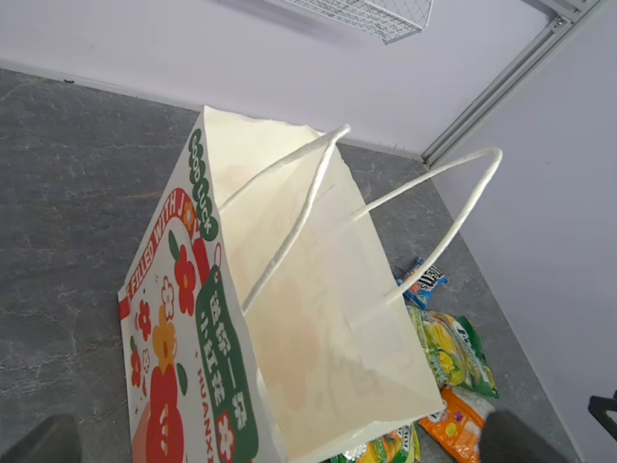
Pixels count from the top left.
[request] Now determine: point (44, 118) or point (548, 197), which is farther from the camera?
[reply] Point (548, 197)
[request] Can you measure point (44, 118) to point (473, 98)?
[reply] 85.7 centimeters
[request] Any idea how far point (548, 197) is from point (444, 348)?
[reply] 42.7 centimeters
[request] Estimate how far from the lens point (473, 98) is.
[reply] 94.4 centimeters
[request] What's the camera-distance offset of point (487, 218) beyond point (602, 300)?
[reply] 17.1 centimeters
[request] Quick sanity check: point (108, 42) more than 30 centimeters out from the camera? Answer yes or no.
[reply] Yes
